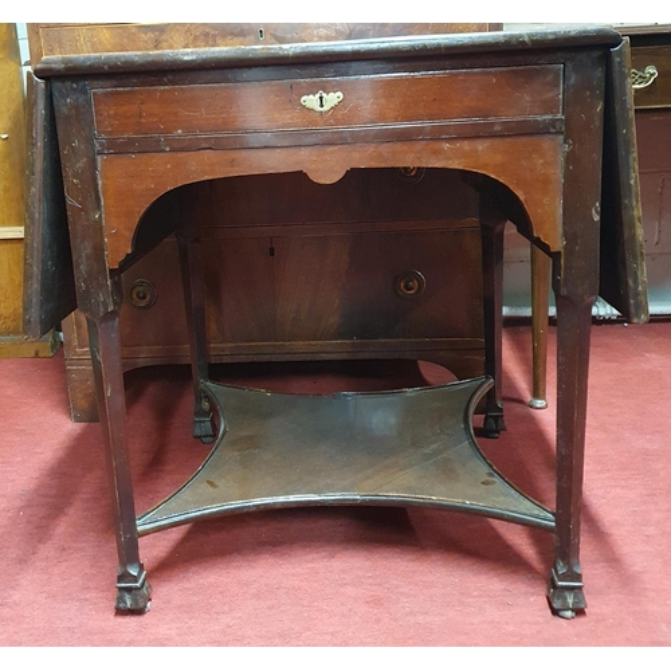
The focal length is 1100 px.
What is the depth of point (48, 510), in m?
1.595
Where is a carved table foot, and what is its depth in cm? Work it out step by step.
Position in the image: (565, 597)
Edge pixels: (552, 572), (575, 616)
Size in pixels = √((575 - 552)² + (616 - 572)²) = 50 px
Real size ≈ 6.0 cm
Depth = focal length × real size / size in pixels = 1100 × 6.0 / 50 = 132.0 cm
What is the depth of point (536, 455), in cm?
171.6
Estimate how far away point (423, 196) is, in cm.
182.5
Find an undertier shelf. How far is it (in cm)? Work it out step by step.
Position in the image: (348, 454)
Edge pixels: (138, 518), (549, 510)
Size in pixels = √((549 - 138)² + (518 - 510)²) = 411 px
Real size ≈ 57.6 cm
Depth = focal length × real size / size in pixels = 1100 × 57.6 / 411 = 154.2 cm
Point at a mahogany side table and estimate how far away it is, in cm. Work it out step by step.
Position in the image: (324, 134)
Edge pixels: (50, 285), (635, 226)
Size in pixels = √((635 - 50)² + (285 - 226)²) = 588 px
Real size ≈ 65.5 cm
Depth = focal length × real size / size in pixels = 1100 × 65.5 / 588 = 122.5 cm
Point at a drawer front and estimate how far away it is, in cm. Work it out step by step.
Position in the image: (346, 109)
Edge pixels: (97, 113), (560, 89)
Size in pixels = √((560 - 97)² + (113 - 89)²) = 464 px
Real size ≈ 50.9 cm
Depth = focal length × real size / size in pixels = 1100 × 50.9 / 464 = 120.7 cm
